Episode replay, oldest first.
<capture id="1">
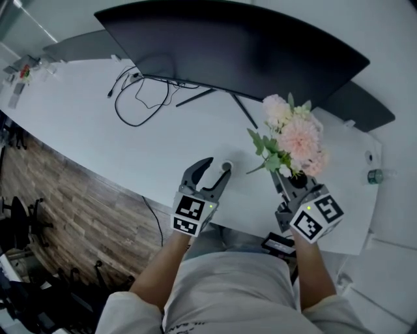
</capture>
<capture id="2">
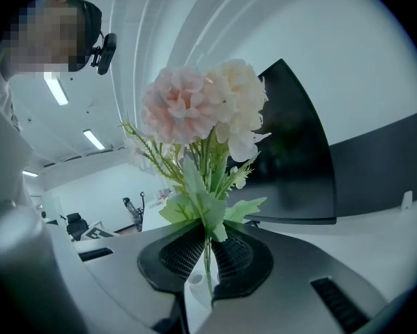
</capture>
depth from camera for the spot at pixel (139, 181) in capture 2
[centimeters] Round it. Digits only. 323
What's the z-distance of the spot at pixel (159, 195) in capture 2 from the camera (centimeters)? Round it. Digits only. 276
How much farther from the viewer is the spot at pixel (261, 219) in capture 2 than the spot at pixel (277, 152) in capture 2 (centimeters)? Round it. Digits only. 10
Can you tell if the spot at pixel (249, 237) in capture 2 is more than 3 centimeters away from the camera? yes
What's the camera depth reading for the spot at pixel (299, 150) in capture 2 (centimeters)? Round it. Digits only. 17
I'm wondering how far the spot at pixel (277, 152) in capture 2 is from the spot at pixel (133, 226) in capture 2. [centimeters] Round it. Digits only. 419
